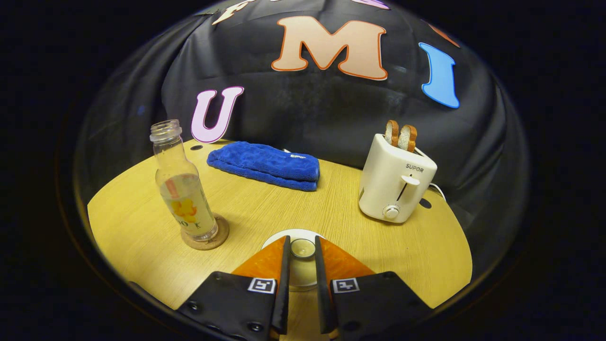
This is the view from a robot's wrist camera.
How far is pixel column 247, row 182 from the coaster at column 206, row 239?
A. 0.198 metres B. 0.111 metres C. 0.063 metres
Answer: A. 0.198 metres
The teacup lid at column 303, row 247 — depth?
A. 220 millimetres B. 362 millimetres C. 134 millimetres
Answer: C. 134 millimetres
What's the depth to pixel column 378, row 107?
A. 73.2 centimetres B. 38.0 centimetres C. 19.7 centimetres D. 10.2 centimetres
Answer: B. 38.0 centimetres
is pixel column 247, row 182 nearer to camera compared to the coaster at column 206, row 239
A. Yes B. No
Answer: B. No
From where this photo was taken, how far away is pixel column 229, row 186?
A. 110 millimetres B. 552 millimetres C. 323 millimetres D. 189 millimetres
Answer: C. 323 millimetres
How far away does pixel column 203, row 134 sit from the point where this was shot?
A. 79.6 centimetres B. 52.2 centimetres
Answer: B. 52.2 centimetres
